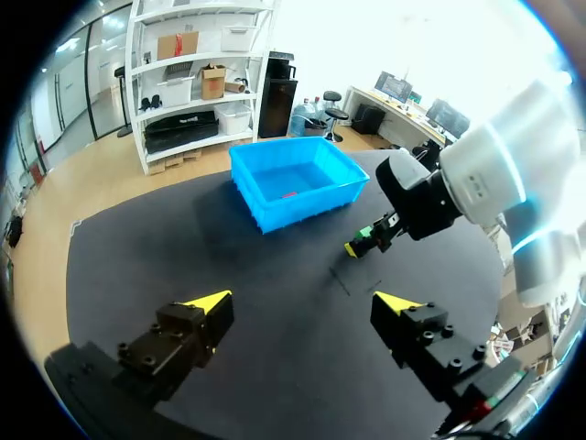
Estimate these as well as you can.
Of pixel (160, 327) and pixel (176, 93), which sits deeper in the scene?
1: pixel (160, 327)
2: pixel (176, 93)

2

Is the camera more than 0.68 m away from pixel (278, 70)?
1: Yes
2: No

1

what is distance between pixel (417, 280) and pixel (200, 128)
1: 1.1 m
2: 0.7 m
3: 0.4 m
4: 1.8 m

4

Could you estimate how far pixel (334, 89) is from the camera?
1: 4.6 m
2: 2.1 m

2

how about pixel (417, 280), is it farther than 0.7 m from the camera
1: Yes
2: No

2

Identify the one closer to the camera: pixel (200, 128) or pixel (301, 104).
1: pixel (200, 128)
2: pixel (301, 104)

1

